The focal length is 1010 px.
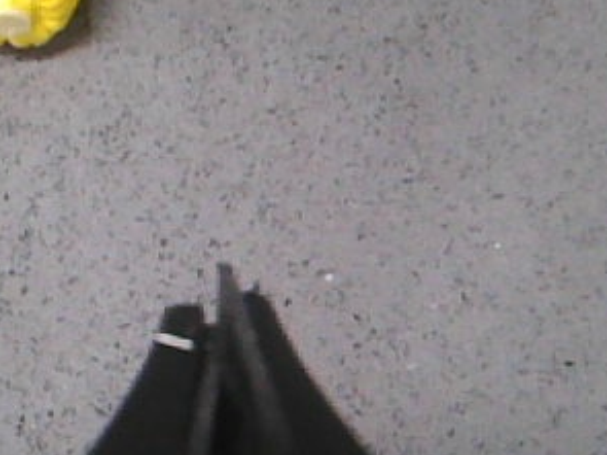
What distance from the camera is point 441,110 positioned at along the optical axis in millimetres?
343

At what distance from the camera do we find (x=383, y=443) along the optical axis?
287 millimetres

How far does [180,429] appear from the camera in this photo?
8.7cm

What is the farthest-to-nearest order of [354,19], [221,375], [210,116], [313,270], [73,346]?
[354,19] → [210,116] → [313,270] → [73,346] → [221,375]

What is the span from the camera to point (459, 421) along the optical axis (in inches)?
11.52

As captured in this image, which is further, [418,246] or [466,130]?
[466,130]

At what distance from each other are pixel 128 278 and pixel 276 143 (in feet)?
0.22

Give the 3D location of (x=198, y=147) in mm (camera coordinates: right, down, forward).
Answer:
(-34, -26, 325)

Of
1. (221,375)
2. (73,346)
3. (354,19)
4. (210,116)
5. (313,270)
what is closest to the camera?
(221,375)

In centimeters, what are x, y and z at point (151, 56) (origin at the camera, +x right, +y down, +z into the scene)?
(-5.2, -5.8, 34.1)

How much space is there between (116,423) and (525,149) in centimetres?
26.9

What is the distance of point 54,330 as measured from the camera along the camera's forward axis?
0.29 m

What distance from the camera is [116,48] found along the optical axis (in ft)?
1.12

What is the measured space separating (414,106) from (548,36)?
6.0 cm

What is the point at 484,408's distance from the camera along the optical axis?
0.30 metres

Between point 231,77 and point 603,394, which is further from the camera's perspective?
point 231,77

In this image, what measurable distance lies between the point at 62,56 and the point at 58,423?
126mm

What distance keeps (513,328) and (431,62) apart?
9.7 cm

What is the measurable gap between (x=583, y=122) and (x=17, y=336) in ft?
0.64

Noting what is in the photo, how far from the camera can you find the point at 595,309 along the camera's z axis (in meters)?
0.31

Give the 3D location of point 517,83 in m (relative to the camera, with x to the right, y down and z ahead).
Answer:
(0.073, -0.049, 0.352)

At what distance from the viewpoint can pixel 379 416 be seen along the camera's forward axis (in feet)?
0.95

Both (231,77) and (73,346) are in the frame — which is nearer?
(73,346)
